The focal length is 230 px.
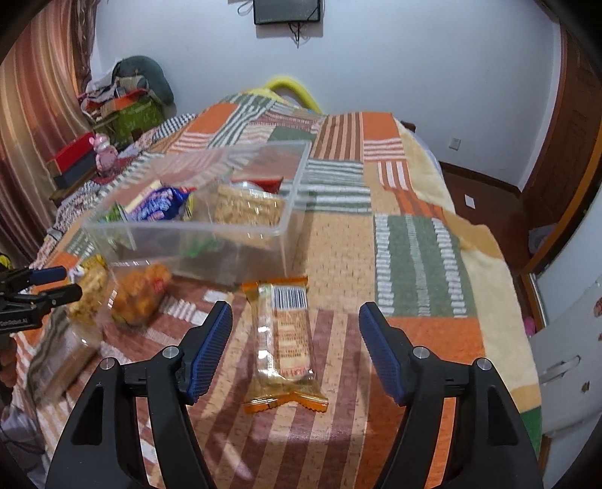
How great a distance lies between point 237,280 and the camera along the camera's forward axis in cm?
20.0

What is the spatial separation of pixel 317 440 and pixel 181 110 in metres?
2.001

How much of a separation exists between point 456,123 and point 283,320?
1.813 m

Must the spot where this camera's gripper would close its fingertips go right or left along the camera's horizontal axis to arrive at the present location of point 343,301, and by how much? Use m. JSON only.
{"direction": "right", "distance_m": 0.039}

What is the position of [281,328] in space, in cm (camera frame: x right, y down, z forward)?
(-0.9, 5.2, 14.6)

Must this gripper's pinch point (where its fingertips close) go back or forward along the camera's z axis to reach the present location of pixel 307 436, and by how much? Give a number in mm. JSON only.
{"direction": "back", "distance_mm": 23}

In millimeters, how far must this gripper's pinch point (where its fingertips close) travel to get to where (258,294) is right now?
51

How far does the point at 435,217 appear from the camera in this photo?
0.771ft

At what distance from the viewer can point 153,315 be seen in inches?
6.93

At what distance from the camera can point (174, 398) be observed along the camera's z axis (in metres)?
0.051

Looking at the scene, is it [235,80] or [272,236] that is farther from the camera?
[235,80]

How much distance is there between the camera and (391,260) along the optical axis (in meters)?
0.206

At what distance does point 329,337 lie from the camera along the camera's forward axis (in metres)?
0.162

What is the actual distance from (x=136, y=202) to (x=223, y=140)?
0.369m

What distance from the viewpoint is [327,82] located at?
120.2cm

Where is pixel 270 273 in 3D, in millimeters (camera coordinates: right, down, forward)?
(-19, 19, 185)

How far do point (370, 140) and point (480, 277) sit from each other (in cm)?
46.3

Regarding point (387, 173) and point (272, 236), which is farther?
point (387, 173)

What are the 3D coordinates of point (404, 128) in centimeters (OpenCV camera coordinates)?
(29.9, -33.0, 52.2)

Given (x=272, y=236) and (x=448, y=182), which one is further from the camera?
(x=448, y=182)

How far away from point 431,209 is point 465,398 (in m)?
0.248

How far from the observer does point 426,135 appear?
1.325 m

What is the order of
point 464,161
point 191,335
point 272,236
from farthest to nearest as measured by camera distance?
point 464,161 → point 272,236 → point 191,335

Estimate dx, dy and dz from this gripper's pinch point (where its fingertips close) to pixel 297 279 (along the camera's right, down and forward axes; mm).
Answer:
(1, -13, 53)

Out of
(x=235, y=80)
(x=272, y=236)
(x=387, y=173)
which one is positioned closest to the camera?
(x=272, y=236)

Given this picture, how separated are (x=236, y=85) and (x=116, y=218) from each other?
155.5 centimetres

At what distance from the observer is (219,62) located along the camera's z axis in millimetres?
1134
